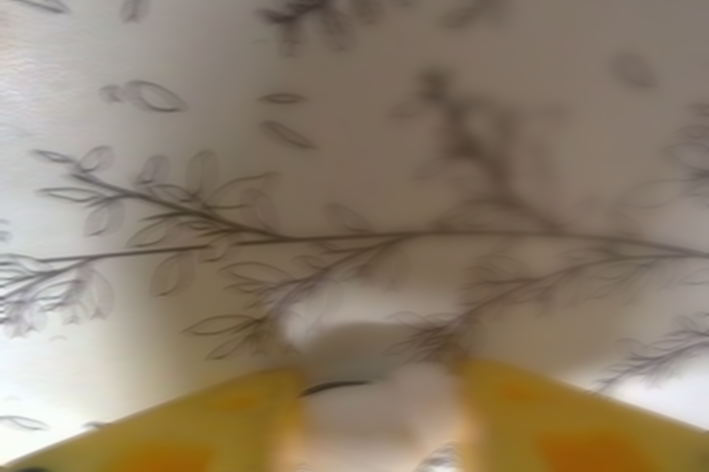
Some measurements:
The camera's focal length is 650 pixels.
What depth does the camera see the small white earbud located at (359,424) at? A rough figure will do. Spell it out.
Three inches
